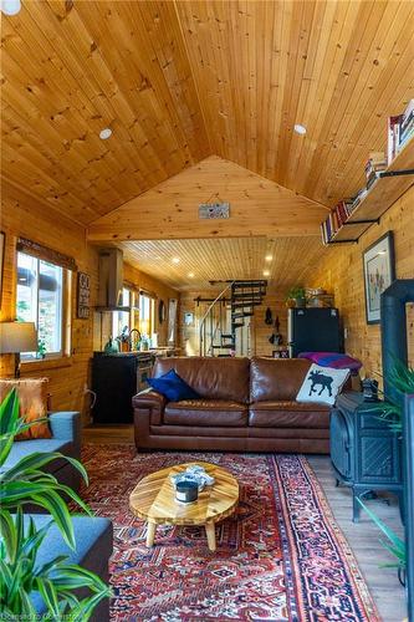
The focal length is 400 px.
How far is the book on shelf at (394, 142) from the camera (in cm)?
247.5
